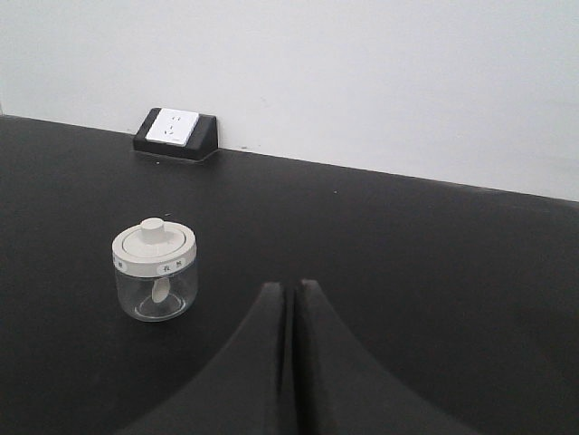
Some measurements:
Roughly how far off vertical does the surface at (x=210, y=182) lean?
90°.
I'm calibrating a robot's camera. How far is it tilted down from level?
28°.
